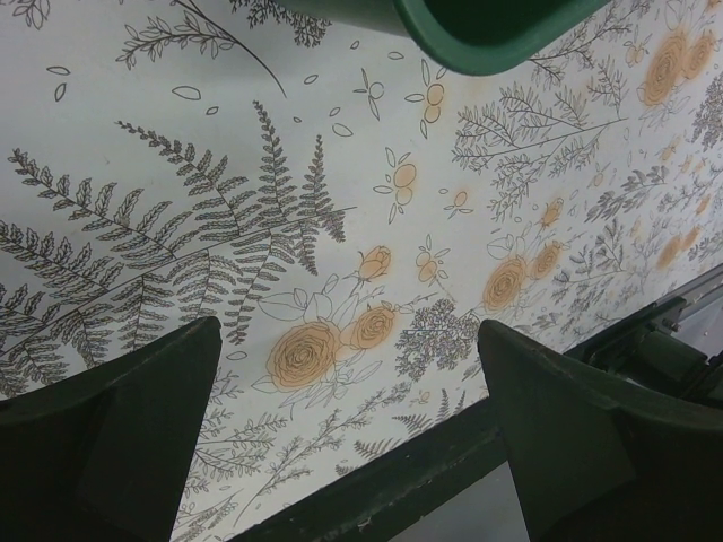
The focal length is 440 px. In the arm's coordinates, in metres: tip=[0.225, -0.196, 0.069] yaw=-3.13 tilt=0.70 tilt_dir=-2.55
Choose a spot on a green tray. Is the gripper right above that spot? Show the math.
Green tray: pixel (470, 36)
Spot straight below the gripper: (278, 268)
Error right in the picture ≈ 0.009 m
Error up in the picture ≈ 0.088 m
Picture right, in the arm's axes = (cos(yaw), sin(yaw)) = (cos(-3.13), sin(-3.13)) = (-1.000, -0.012)
Picture up, in the arm's axes = (-sin(yaw), cos(yaw)) = (0.012, -1.000)
Move = error right × picture right + error up × picture up = 0.009 × (-1.000, -0.012) + 0.088 × (0.012, -1.000) = (-0.008, -0.088) m
Goal = tip + move = (0.225, -0.196) + (-0.008, -0.088) = (0.217, -0.284) m
Distance to move = √((-0.008)² + (-0.088)²) = 0.088 m
Lined up (within 0.02 m)? 0.088 ≥ 0.02, so no
